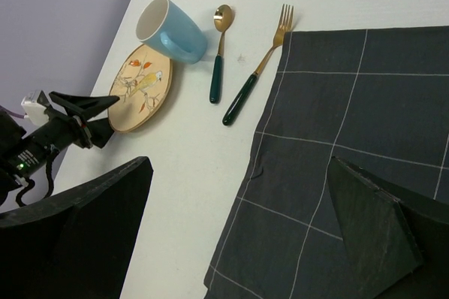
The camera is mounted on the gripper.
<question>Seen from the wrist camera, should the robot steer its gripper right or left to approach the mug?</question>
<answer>left</answer>
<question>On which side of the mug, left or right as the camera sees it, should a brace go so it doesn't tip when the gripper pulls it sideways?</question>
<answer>right</answer>
